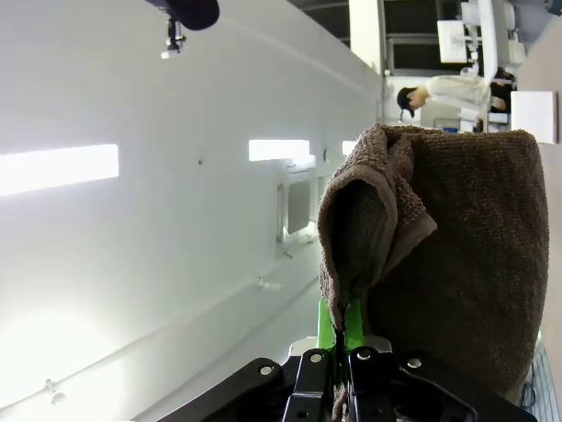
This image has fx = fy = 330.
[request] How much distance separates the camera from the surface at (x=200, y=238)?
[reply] 2.21 m.
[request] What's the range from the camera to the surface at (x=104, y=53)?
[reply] 1.44 m.
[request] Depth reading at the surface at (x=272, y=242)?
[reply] 2.98 m.
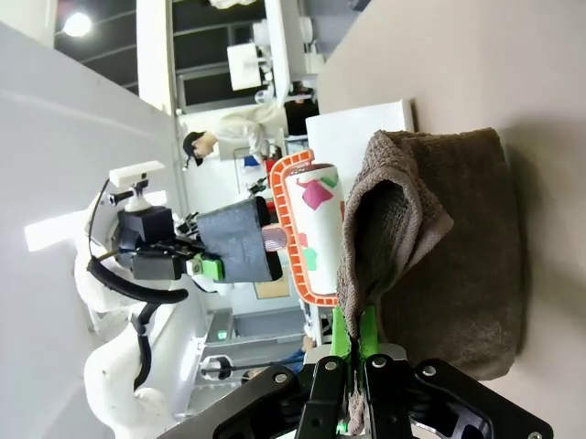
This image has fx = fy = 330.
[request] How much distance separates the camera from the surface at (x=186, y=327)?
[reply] 4.46 m.
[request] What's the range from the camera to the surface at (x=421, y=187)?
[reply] 0.12 m.
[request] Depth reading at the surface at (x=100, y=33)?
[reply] 4.51 m.
